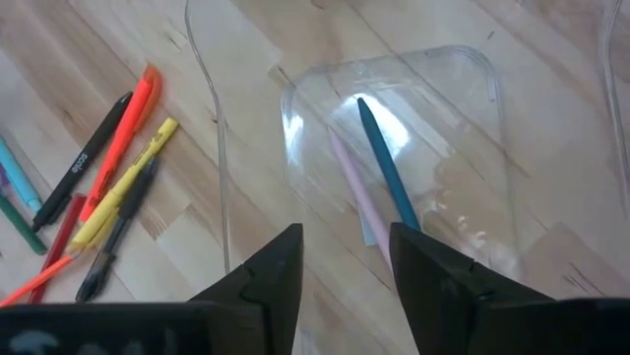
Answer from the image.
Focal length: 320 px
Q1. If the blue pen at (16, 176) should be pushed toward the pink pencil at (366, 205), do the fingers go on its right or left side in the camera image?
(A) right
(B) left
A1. (B) left

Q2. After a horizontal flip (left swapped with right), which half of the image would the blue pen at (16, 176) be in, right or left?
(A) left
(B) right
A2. (B) right

